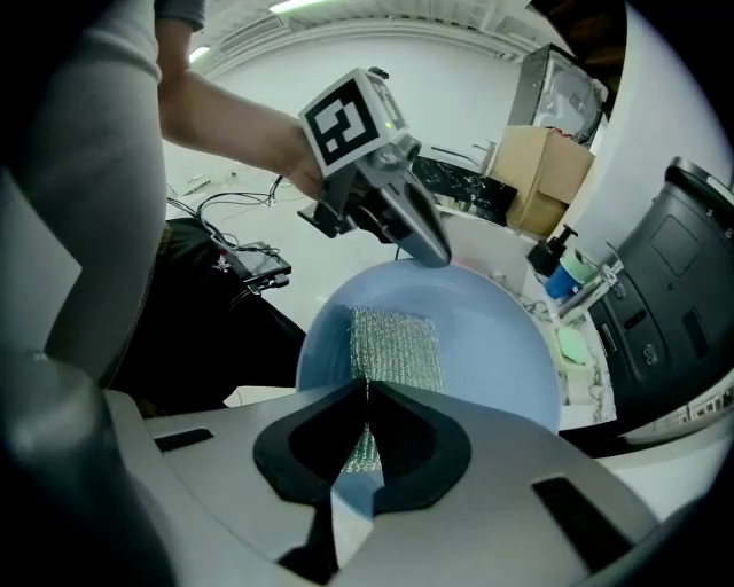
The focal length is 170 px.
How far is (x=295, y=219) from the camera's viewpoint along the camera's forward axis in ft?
5.981

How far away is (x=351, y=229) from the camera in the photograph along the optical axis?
0.625 feet

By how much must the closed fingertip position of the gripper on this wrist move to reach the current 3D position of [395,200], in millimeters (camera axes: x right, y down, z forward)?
(31, -134, 29)

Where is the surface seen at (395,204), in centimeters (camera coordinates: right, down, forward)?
(2.4, -7.7, 13.7)

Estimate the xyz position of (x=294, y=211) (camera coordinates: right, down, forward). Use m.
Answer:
(-0.914, -1.048, 1.949)

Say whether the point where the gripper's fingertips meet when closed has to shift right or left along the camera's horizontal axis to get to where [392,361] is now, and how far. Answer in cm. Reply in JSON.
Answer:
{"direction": "right", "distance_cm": 2.8}

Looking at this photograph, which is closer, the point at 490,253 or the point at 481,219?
the point at 481,219

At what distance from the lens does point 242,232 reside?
1.662 meters

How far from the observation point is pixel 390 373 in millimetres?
129

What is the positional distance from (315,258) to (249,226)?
3.661 feet

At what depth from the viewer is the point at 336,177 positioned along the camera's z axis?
12.6 centimetres

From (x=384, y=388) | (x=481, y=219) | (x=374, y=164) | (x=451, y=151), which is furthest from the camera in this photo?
(x=451, y=151)

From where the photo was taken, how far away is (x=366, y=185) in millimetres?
123

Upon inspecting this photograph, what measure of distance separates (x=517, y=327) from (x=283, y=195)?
286.2 centimetres

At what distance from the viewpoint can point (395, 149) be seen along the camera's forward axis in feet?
0.427

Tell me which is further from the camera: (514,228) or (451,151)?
(451,151)

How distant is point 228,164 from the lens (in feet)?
6.792

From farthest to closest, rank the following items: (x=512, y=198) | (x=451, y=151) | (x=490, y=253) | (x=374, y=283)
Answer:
(x=451, y=151), (x=512, y=198), (x=490, y=253), (x=374, y=283)

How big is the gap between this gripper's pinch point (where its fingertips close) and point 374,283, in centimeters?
10.0

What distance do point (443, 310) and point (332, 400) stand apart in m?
0.163

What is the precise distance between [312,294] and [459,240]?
1.034m

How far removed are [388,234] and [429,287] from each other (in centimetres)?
7.8

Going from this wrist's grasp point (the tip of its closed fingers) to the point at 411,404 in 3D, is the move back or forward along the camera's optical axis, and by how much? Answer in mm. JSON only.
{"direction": "back", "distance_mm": 34}

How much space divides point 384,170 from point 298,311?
1124mm

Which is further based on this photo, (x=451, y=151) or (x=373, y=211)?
(x=451, y=151)

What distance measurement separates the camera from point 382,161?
0.120 m

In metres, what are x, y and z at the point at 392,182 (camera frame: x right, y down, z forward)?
(0.023, -0.103, 0.141)
